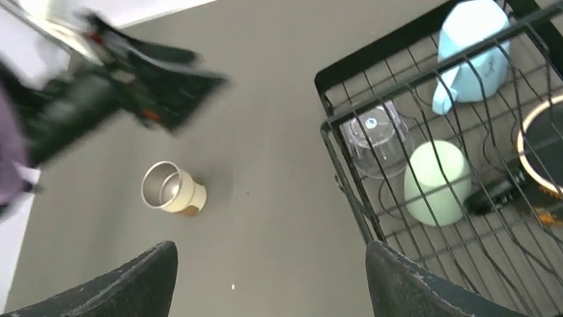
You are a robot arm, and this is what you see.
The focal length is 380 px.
Q: Would choosing the mint green tumbler be an error if the request was for whichever of the mint green tumbler and the dark mug at (545, 183) is further right in the image?
A: yes
Q: In this photo, which way should my eyes move to go from the dark mug at (545, 183) to the mint green tumbler, right or left?
A: left
Q: After a quarter turn clockwise of the image, which of the light blue handled mug at (474, 19) or the mint green tumbler lies closer to the right edge?
A: the light blue handled mug
Q: If the left side of the image is trimmed away right up to the gripper, is the light blue handled mug at (474, 19) removed?
A: no
Q: If the image is read out row by row starting from the top, is the mint green tumbler reached after the light blue handled mug at (474, 19)?
A: yes
Q: I want a half-size crop that excludes the light blue handled mug at (474, 19). Which half do I discard, right or left?
A: right
